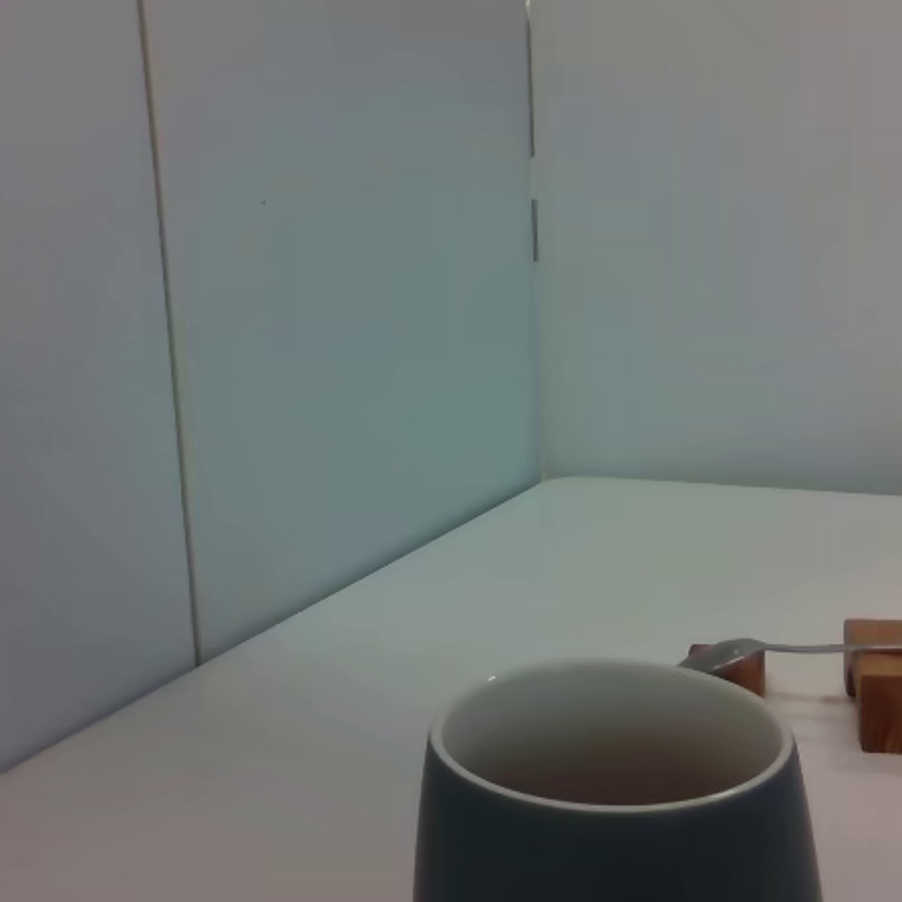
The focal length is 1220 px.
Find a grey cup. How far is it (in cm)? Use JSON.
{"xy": [598, 780], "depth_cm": 30.2}
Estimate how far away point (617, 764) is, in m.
0.302
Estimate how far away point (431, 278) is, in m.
0.764
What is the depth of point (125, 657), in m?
0.541
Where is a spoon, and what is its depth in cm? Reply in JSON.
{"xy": [731, 651], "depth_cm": 49.6}
